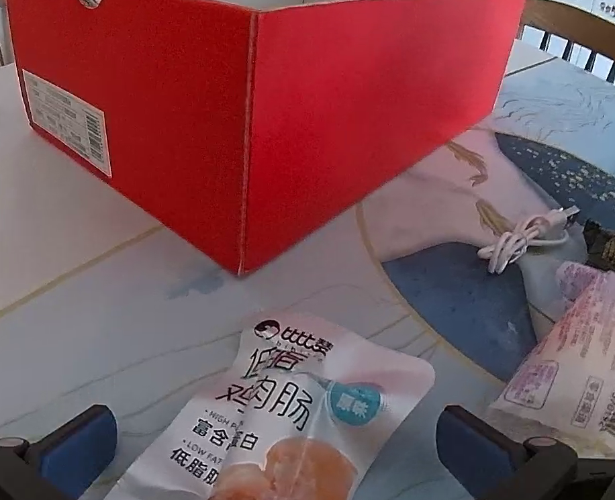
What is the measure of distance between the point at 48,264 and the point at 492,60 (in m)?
0.30

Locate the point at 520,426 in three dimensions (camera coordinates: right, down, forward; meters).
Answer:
(0.070, 0.056, 0.146)

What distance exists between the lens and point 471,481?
0.11 metres

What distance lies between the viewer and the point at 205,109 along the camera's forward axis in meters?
0.17

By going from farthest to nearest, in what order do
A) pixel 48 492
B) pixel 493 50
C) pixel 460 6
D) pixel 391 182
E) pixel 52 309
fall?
pixel 493 50 > pixel 391 182 > pixel 460 6 > pixel 52 309 > pixel 48 492

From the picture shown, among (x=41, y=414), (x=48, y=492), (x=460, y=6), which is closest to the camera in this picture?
(x=48, y=492)

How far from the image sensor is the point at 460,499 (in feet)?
0.46

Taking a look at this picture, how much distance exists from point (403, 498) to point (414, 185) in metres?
0.18

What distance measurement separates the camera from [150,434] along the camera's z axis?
0.15 meters

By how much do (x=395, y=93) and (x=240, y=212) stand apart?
3.82 inches

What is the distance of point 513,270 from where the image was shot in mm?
231

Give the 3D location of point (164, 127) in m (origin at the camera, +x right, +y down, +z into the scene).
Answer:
(-0.056, -0.049, 0.190)

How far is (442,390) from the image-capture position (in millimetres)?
175

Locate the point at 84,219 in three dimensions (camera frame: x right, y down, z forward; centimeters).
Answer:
(-10.7, -1.6, 22.7)

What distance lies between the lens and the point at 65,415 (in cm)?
14.9

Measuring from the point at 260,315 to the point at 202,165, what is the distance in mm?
62

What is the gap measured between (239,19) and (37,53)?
16.6cm

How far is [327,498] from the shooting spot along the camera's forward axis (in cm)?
12.9

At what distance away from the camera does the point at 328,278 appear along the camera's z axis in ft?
0.70

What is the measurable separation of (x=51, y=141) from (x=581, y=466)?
30.8cm

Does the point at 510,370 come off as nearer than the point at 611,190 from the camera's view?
Yes

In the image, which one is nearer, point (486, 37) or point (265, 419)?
point (265, 419)

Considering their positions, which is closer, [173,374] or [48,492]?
[48,492]
